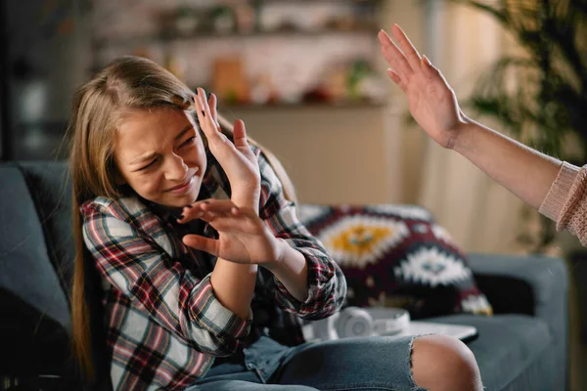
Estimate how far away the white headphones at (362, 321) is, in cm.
151.7
